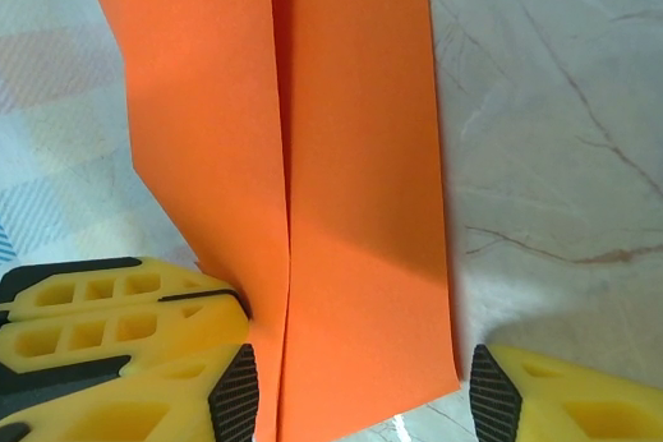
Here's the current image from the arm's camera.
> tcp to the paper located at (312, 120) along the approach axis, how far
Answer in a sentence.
In the gripper's forward direction, the gap from the tips to the paper located at (312, 120) measures 2.6 cm.
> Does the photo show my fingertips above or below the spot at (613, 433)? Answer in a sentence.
In the photo, the fingertips are above the spot at (613, 433).
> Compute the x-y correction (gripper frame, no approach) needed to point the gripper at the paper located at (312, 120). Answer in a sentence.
The in-plane displacement from the gripper axis to the paper located at (312, 120) amounts to 1.0 cm left and 3.9 cm up.
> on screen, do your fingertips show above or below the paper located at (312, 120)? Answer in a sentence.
The fingertips appear below the paper located at (312, 120) in the picture.
